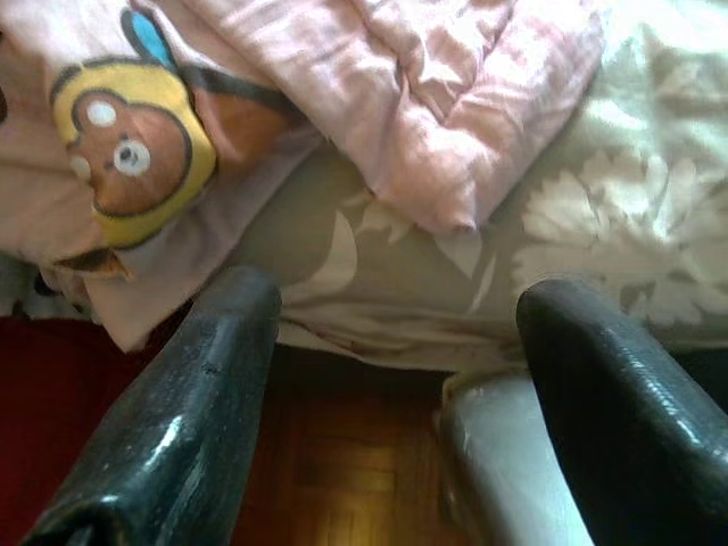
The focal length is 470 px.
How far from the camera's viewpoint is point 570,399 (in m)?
0.079

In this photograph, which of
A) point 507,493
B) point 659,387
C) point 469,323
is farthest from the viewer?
point 469,323

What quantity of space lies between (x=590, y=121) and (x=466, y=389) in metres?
0.151

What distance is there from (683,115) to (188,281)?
0.868ft

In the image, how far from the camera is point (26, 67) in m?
0.182

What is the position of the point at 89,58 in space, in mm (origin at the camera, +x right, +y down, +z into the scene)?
(-108, -86, 179)

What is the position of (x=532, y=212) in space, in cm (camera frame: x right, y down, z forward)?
(8.5, -3.0, 22.3)

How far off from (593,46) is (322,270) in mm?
178

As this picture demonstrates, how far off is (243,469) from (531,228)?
19.2 cm

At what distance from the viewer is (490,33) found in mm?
212

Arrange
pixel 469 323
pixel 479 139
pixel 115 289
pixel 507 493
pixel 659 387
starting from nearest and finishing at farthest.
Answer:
pixel 659 387
pixel 507 493
pixel 479 139
pixel 115 289
pixel 469 323

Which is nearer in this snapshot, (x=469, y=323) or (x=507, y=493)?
(x=507, y=493)

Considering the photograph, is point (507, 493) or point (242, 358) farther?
point (507, 493)

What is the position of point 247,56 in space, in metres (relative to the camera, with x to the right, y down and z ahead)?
(-0.049, -0.093, 0.193)

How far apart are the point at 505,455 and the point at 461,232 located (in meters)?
0.100

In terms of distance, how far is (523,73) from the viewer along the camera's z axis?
20.5 cm

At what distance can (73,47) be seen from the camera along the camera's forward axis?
18.0 centimetres

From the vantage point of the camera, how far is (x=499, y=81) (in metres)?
0.204

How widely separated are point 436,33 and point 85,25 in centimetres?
15.0

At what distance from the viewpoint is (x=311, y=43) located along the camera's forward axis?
196 millimetres

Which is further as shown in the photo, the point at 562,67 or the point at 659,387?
the point at 562,67

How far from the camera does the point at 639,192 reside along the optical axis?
0.213 metres

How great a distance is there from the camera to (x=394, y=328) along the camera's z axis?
318mm
